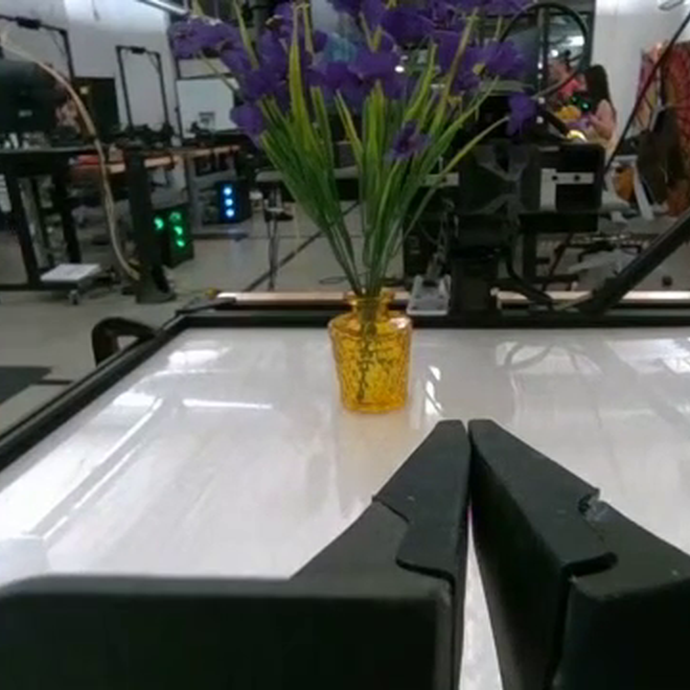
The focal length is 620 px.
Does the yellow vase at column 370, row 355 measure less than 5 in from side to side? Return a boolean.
True
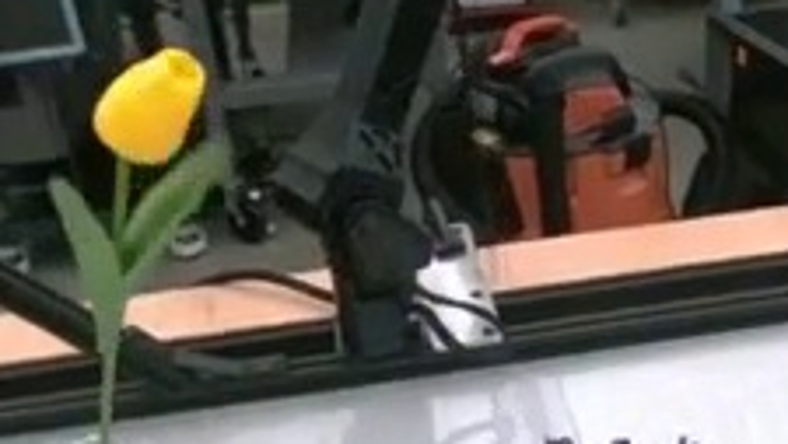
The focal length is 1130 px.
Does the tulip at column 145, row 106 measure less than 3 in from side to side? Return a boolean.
True
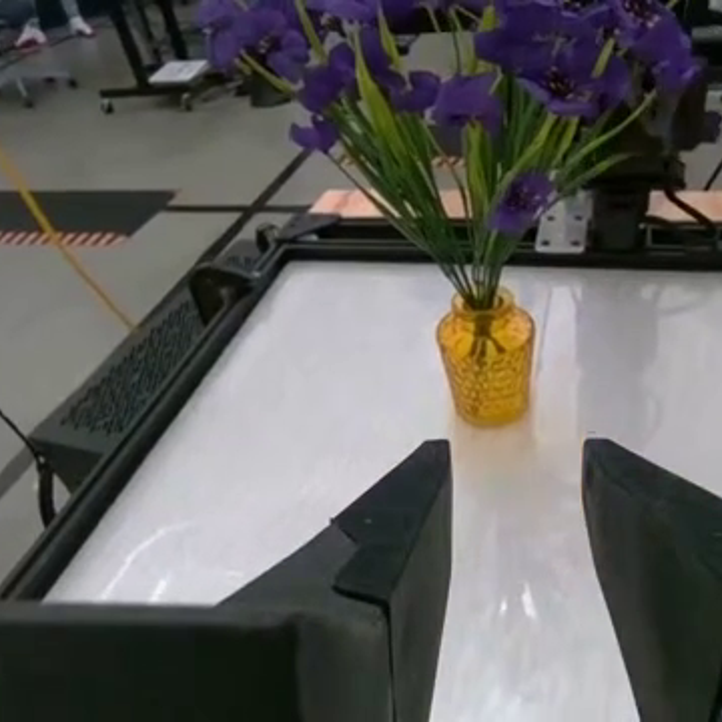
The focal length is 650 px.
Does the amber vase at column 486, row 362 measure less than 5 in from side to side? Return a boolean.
True
